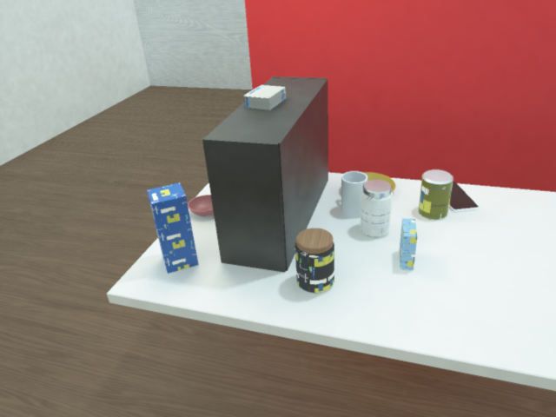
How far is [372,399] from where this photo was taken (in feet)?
4.696

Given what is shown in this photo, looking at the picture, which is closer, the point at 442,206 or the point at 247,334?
the point at 442,206

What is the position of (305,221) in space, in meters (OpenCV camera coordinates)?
(0.069, 0.034, 1.150)

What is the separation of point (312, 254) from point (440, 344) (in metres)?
0.283

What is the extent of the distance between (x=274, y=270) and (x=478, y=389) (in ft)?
2.848

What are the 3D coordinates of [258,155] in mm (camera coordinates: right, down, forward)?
(-38, -102, 891)

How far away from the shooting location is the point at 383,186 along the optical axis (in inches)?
42.41

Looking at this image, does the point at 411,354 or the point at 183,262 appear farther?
the point at 183,262

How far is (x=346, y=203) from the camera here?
1.187 meters

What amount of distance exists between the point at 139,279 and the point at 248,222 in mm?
286

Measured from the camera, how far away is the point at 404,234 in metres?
0.970

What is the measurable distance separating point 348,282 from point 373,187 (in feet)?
0.788

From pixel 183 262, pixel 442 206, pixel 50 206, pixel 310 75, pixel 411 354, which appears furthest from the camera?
pixel 50 206

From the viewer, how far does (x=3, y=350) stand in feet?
5.563

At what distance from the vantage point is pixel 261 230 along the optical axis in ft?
3.228

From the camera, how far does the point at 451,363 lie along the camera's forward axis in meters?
0.801

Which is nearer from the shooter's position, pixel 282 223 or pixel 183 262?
pixel 282 223

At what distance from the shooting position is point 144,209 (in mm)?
2530

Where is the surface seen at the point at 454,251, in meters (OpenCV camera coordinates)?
(0.407, 0.099, 1.055)

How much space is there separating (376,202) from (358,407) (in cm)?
71.4

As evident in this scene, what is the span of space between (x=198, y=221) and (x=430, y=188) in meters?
0.604

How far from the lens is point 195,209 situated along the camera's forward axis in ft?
4.169

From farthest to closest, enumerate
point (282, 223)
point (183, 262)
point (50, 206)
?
point (50, 206)
point (183, 262)
point (282, 223)
